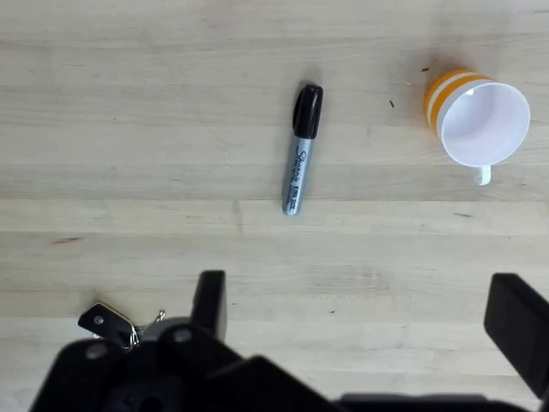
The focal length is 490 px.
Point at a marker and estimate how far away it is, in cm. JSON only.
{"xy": [309, 100], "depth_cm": 46.9}
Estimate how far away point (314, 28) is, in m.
0.46
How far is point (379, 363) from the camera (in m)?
0.65
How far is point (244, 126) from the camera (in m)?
0.51
